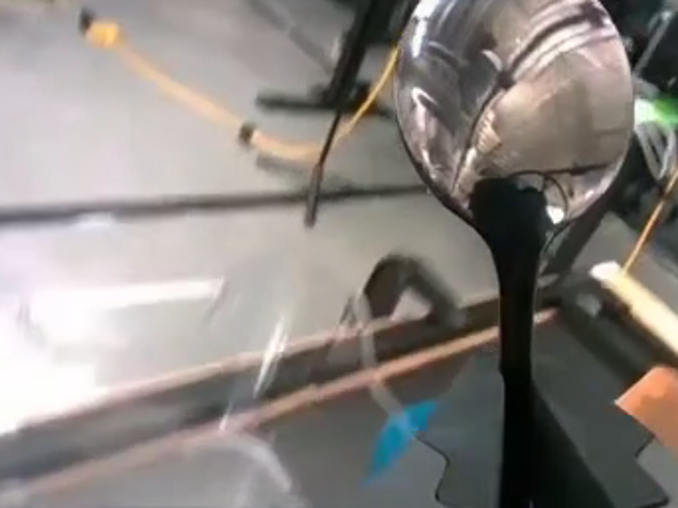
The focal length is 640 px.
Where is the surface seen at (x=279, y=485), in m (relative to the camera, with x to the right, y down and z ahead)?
(-0.028, 0.115, 0.323)

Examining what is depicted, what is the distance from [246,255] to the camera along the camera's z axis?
189.5cm

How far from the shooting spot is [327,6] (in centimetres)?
419.1

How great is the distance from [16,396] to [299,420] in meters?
0.135

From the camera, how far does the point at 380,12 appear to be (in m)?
2.485

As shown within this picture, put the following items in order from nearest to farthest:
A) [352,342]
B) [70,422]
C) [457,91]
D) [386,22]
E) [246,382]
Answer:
[457,91] < [70,422] < [246,382] < [352,342] < [386,22]

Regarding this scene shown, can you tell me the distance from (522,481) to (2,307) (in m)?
0.203

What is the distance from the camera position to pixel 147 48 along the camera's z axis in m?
2.802

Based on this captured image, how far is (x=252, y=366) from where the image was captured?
1.116ft

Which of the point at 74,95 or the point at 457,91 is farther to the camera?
the point at 74,95

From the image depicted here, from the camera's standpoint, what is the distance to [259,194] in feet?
7.174

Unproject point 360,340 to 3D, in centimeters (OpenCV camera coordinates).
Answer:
(1.5, 5.6, 41.3)

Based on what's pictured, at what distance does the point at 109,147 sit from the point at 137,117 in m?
0.248

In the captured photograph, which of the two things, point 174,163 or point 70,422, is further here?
point 174,163

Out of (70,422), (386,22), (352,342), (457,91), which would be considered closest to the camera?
(457,91)

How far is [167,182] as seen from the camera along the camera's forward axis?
2.062m

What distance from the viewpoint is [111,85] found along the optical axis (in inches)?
95.85

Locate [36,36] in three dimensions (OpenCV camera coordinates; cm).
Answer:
(-106.8, -78.0, 252.4)

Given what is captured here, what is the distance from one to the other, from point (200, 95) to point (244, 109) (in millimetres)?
168

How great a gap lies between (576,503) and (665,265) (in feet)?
10.474

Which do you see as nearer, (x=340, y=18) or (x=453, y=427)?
(x=453, y=427)

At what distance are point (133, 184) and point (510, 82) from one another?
6.547 ft

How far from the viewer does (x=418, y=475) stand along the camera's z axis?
0.209 ft
